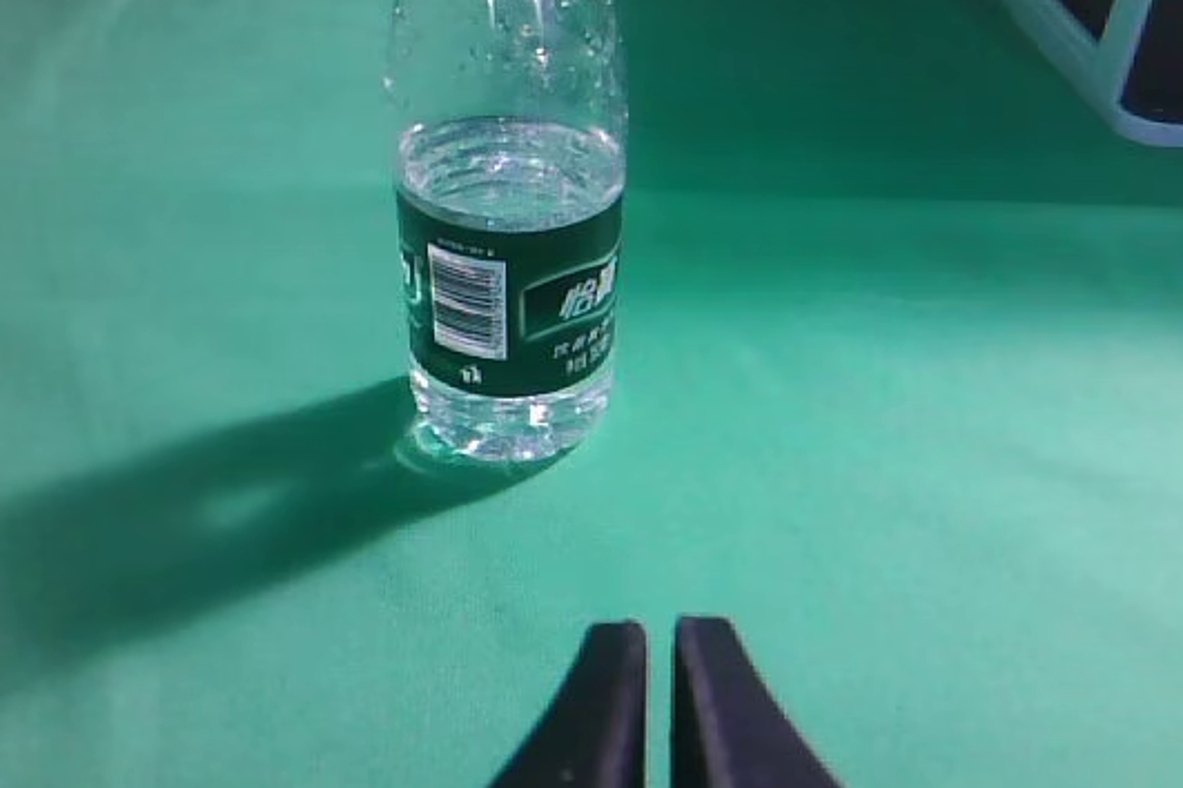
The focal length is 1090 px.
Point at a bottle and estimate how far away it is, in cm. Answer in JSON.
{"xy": [504, 79], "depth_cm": 25.7}
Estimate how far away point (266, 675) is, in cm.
26.9
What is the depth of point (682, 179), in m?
0.470
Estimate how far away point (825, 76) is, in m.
0.562
